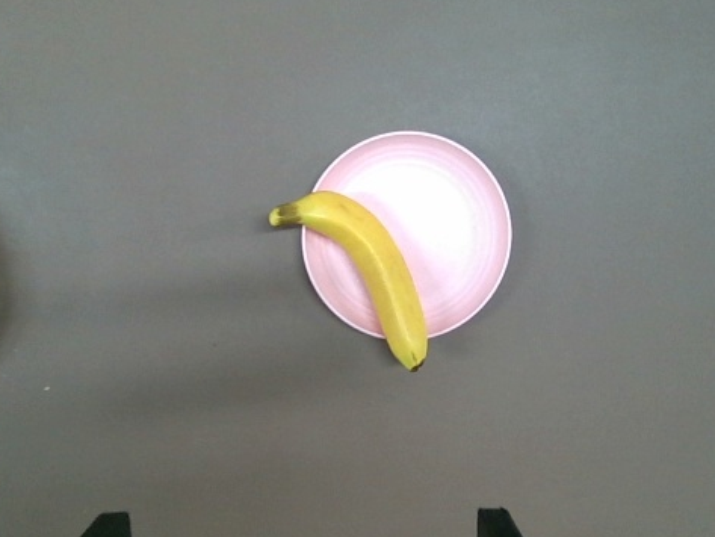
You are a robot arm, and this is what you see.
Input: depth from camera for the spot at (513, 303)
Roughly is fine.
Output: Depth: 23 inches.
Input: Distance of the spot at (375, 353) from the lens? Roughly is fine.
Output: The depth is 23 inches.
Input: For this image, determine the depth of the spot at (123, 136). Roughly is fine.
Output: It's 23 inches away.
Input: What's the depth to the spot at (684, 415)? Roughly is fine.
Output: Around 23 inches.
